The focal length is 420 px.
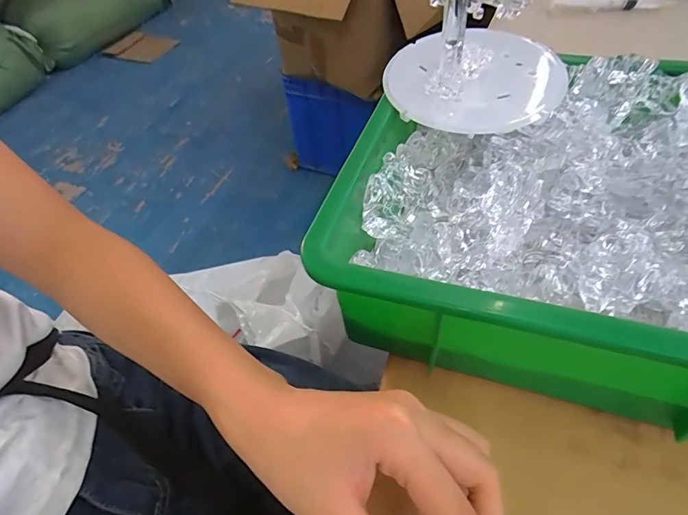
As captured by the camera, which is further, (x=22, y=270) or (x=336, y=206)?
(x=22, y=270)

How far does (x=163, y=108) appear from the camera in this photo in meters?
2.14

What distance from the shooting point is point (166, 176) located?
168.3 cm

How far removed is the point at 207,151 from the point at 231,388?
1767 millimetres

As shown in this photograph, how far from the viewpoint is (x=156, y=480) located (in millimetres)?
325

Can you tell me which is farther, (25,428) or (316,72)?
(316,72)

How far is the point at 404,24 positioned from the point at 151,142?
129.9 centimetres

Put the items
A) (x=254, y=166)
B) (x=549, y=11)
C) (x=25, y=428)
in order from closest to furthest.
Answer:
(x=25, y=428) < (x=549, y=11) < (x=254, y=166)

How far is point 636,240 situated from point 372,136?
0.604 feet

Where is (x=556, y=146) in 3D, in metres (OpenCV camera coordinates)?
(0.147, -0.077, 0.292)

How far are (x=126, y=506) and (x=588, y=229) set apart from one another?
380 millimetres

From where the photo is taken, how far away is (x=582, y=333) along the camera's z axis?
0.599 ft

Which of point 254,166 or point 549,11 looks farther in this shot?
point 254,166

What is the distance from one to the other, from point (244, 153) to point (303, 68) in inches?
21.00

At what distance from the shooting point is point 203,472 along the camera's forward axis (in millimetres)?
341

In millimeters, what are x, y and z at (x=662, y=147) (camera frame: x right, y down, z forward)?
(213, -74, 283)

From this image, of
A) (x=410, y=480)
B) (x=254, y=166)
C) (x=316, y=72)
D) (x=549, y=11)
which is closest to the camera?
(x=410, y=480)

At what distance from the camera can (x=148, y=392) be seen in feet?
1.19

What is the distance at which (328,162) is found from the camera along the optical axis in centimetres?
160.5

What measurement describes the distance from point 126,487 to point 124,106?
2259 millimetres

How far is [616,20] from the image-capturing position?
1.990 ft

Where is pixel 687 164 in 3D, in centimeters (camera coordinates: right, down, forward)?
(23.3, -6.3, 28.7)

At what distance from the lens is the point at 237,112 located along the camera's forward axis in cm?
202.8
